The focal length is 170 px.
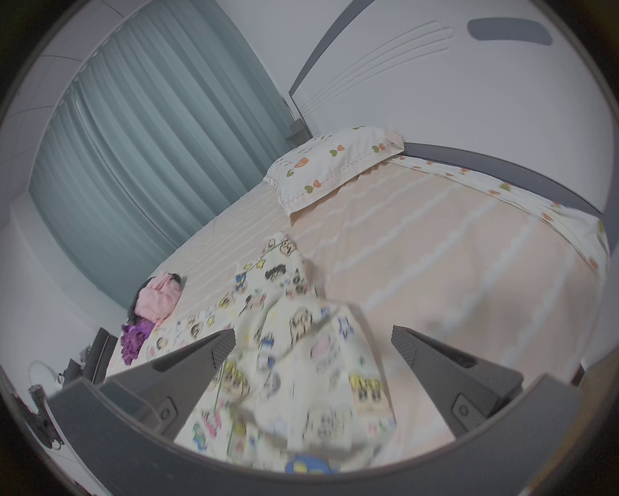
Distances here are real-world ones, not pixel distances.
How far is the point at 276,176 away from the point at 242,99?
3.430 feet

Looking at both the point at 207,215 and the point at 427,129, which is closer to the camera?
the point at 427,129

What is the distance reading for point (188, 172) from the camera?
118.6 centimetres

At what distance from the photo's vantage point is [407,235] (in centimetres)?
23.1

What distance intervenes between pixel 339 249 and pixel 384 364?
0.186 metres

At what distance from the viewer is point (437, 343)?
5.7cm

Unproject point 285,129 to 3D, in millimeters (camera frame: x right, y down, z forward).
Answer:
(-219, -1082, 1322)

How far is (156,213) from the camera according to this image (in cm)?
123.6

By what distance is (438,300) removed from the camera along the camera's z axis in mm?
151

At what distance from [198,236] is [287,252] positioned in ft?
3.325

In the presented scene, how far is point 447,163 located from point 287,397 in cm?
52.9

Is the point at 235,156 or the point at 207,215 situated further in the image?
the point at 207,215

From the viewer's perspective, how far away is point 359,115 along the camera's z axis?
19.77 inches

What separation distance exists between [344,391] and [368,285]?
0.128 meters

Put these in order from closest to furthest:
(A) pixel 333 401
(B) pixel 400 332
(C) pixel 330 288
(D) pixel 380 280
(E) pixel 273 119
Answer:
(B) pixel 400 332, (A) pixel 333 401, (D) pixel 380 280, (C) pixel 330 288, (E) pixel 273 119

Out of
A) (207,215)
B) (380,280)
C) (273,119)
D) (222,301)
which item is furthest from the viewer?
(207,215)

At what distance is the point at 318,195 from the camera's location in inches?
16.55

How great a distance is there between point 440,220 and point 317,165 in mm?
329

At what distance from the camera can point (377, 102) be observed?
387 millimetres

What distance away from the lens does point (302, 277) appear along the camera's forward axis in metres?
0.255

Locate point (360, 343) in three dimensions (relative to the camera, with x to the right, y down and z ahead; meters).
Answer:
(0.052, 0.096, 0.151)

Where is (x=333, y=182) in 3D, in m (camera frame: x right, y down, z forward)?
(0.064, -0.176, 0.424)

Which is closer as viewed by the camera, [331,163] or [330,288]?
[330,288]
